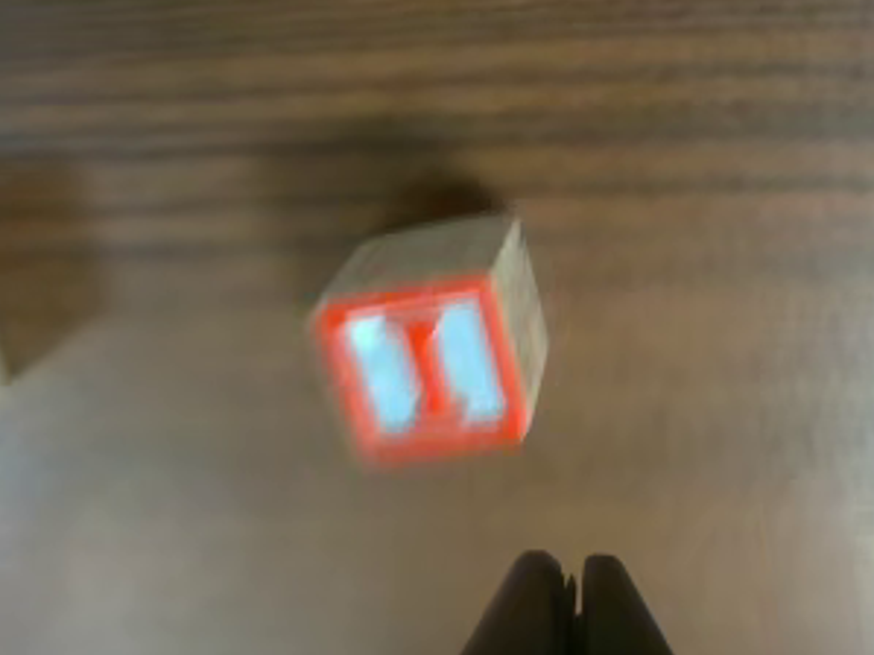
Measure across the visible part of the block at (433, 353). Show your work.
Physical span ≈ 4.1 cm
Edge pixels: (409, 232), (453, 452)
Span in pixels = √((453 − 409)² + (452 − 232)²) = 224 px
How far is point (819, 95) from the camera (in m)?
0.165
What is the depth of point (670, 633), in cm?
20.9
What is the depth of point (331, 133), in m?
0.175
